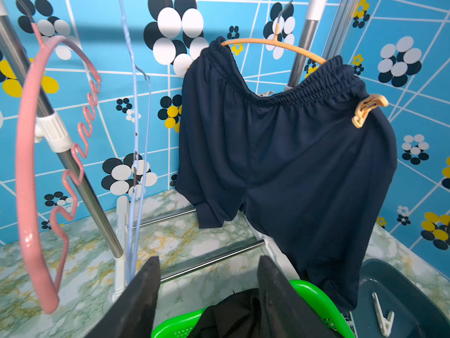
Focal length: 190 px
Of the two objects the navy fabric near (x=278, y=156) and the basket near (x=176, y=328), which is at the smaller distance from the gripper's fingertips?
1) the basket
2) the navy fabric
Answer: 2)
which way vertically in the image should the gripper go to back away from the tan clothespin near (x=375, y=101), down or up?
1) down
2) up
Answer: 1)
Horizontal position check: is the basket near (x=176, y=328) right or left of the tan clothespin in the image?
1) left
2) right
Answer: 1)
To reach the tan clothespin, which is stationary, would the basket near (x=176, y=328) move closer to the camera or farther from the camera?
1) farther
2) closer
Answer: 2)
